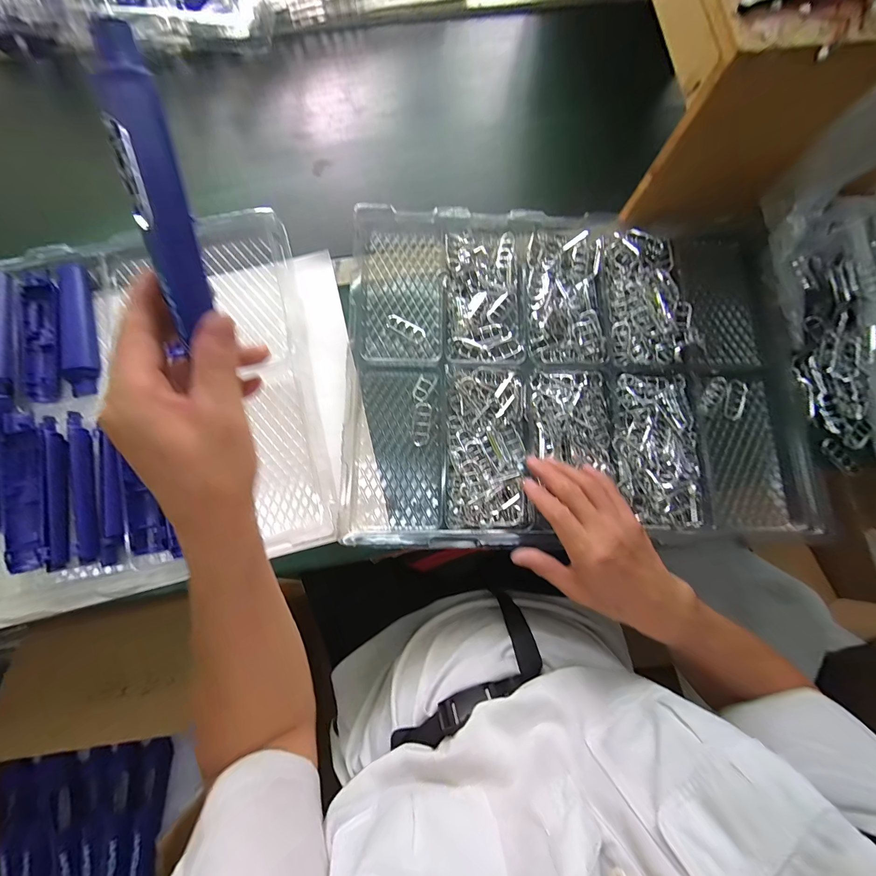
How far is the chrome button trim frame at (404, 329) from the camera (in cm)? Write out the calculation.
Opposite edges: (387, 317), (426, 340)
Physical size ≈ 5.9 cm
Size in the image = √((426 - 387)² + (340 - 317)²) = 45 px
Focal length ≈ 370 px
Depth = focal length × physical size / size in the image = 370 × 5.9 / 45 = 48.5 cm
